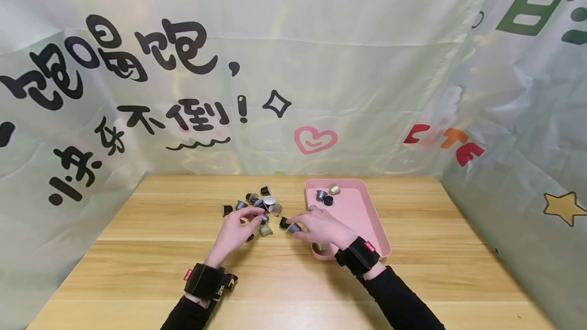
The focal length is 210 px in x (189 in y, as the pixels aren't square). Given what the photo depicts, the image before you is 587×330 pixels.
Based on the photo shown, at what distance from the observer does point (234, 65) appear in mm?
454

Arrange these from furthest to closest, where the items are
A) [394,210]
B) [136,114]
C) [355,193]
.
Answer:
[355,193] → [394,210] → [136,114]

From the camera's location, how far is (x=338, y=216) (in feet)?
2.00

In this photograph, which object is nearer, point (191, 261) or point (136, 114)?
point (191, 261)

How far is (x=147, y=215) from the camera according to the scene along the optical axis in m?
0.60

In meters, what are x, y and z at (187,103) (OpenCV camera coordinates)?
(-0.251, -0.168, 0.529)

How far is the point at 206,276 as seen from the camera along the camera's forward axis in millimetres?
379

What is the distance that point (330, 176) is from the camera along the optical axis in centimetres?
76.4

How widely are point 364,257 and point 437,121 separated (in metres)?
0.47

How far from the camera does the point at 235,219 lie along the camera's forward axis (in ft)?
1.49

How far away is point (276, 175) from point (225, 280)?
1.318ft

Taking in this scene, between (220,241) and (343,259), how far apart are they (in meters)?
0.24

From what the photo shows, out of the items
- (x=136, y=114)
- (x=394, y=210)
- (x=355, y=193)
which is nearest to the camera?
(x=136, y=114)

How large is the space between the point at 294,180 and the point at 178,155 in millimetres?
386

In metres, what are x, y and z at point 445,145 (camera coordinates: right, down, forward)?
(0.467, -0.066, 0.645)

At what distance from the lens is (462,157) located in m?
0.62

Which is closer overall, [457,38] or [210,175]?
[457,38]

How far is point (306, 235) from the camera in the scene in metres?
0.45

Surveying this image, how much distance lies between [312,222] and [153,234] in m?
0.42

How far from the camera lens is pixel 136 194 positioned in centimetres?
67.1

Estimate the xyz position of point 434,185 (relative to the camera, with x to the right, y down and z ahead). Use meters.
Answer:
(0.484, 0.076, 0.717)

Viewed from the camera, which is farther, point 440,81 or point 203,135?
point 203,135

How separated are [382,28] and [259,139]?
1.293 feet
